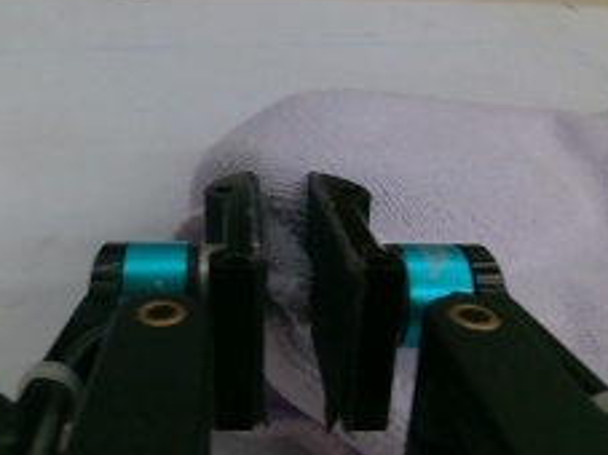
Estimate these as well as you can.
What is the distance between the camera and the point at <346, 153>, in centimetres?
around 12.5 centimetres
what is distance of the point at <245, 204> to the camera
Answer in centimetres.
around 9.2 centimetres
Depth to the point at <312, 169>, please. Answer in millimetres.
around 116 millimetres
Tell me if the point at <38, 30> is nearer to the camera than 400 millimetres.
yes
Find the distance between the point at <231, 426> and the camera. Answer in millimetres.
around 82 millimetres
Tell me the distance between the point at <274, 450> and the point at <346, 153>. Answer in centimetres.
around 6.4 centimetres
